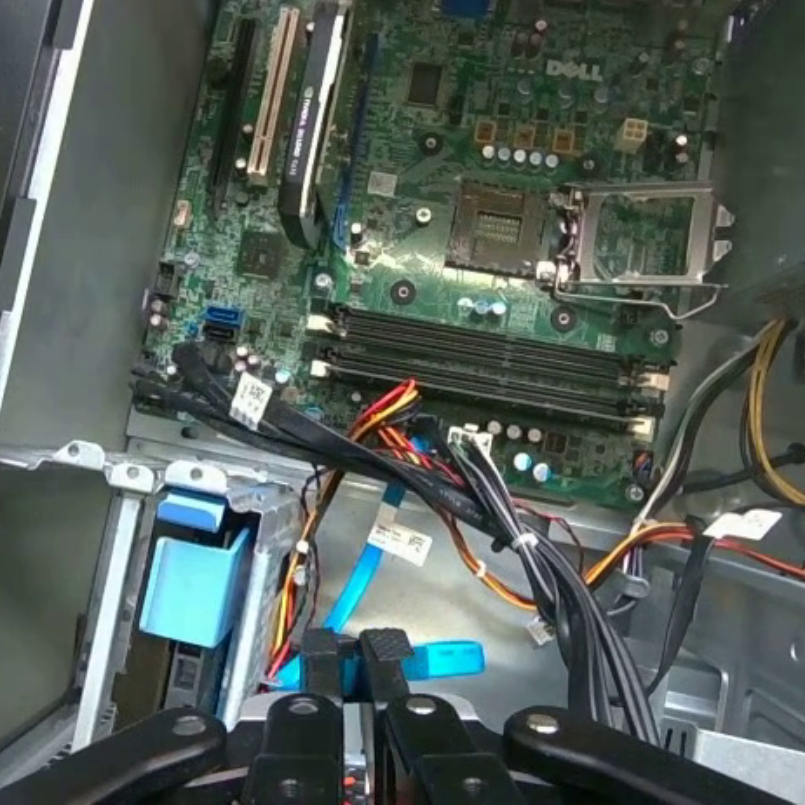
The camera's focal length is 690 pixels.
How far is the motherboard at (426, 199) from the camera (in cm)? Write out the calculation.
Actual size ≈ 24.6 cm
Opposite edges: (191, 143), (702, 265)
Size in pixels = √((702 - 191)² + (265 - 143)²) = 525 px
Depth = focal length · actual size / size in pixels = 690 · 24.6 / 525 = 32.3 cm
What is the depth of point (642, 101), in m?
0.326
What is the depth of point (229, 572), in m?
0.189
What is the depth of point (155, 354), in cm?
33.8
